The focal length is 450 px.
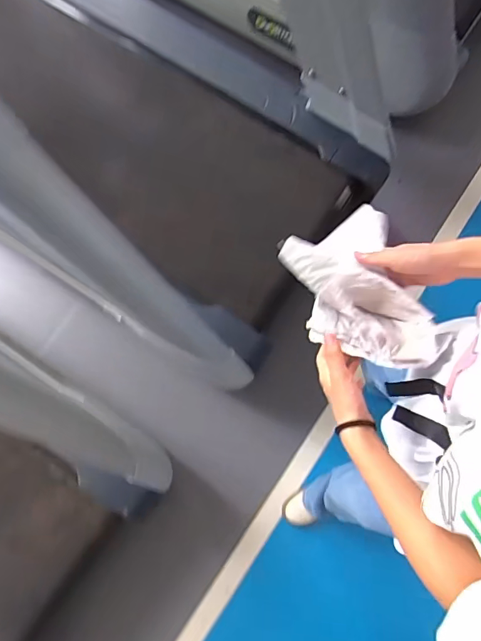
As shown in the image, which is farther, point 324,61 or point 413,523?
point 324,61

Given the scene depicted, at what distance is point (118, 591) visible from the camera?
1234 millimetres

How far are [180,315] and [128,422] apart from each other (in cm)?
47.1

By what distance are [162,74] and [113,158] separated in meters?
0.288

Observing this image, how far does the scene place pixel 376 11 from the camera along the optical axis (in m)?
1.518

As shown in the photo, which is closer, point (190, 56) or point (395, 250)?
point (395, 250)

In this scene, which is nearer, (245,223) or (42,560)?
(42,560)

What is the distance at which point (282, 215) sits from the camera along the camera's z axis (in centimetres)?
142.4

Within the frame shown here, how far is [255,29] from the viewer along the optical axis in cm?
158.7

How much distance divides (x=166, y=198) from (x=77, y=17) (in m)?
0.590

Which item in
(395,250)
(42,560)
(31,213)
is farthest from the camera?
(42,560)

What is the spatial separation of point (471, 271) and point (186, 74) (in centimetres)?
114.6

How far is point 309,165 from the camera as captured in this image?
52.20 inches

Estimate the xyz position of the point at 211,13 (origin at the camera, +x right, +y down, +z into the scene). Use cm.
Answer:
(-9.7, -101.4, 160.3)

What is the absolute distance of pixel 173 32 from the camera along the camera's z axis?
1.391m

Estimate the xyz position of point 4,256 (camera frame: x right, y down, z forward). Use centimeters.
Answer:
(-89.2, -23.4, 173.5)

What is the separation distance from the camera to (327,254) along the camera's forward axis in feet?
2.032

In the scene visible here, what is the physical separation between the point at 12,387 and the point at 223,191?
0.849 metres

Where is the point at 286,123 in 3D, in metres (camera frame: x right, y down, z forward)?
(0.133, -0.564, 1.358)

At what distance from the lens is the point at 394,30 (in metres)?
1.539

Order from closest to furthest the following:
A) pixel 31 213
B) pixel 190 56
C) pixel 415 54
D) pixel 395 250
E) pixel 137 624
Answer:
1. pixel 395 250
2. pixel 31 213
3. pixel 137 624
4. pixel 190 56
5. pixel 415 54

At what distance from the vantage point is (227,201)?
141.8 centimetres

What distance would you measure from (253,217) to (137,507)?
91.1cm
